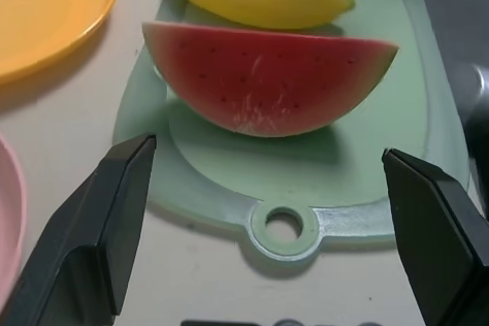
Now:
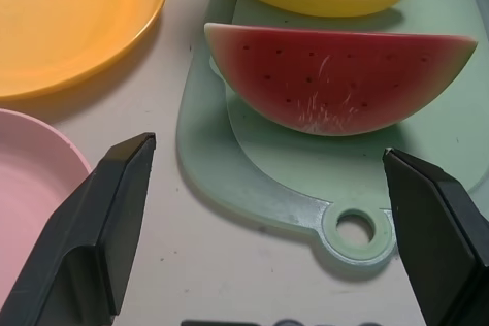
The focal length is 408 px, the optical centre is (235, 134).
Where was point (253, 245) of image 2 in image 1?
[182, 241]
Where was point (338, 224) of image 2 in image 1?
[268, 221]
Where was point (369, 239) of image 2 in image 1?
[297, 236]
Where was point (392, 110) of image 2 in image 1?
[322, 112]
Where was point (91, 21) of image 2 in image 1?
[37, 22]
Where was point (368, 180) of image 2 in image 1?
[300, 179]
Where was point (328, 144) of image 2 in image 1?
[263, 145]
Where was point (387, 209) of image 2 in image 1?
[316, 208]
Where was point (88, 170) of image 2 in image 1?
[14, 162]
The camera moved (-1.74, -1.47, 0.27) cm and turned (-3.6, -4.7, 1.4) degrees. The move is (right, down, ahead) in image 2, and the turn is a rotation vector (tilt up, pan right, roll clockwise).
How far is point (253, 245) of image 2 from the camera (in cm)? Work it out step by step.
In image 1: (182, 241)
Lens distortion: small
Corrected for the turn = (182, 241) rotated by (3.6, 4.7, -1.4) degrees = (219, 214)
Parallax in x = 219 - 253 = -34 px
Pixels from centre = 219 - 235 = -16 px
Depth = (focal length · move right - pixels from centre · move ahead) / parallax = (408 · (-1.74) - (-16) · 0.27) / (-34) = (-709.92 - (-4.32)) / (-34) = -705.6 / (-34) = 20.8 cm
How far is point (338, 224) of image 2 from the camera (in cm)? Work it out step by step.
In image 1: (268, 221)
Lens distortion: small
Corrected for the turn = (268, 221) rotated by (3.6, 4.7, -1.4) degrees = (303, 194)
Parallax in x = 303 - 338 = -35 px
Pixels from centre = 303 - 235 = 68 px
Depth = (focal length · move right - pixels from centre · move ahead) / parallax = (408 · (-1.74) - 68 · 0.27) / (-35) = (-709.92 - 18.36) / (-35) = -728.28 / (-35) = 20.8 cm
